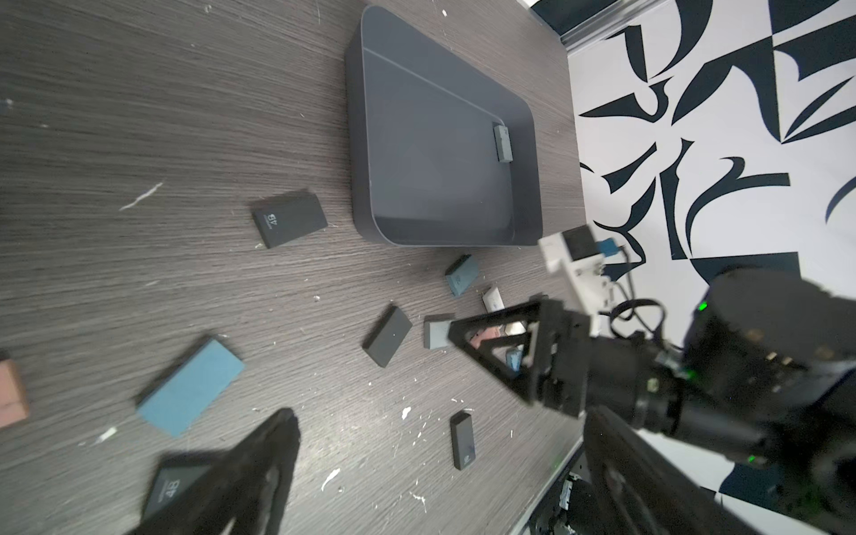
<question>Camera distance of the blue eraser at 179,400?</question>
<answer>17 cm</answer>
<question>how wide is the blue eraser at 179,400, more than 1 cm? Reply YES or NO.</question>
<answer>YES</answer>
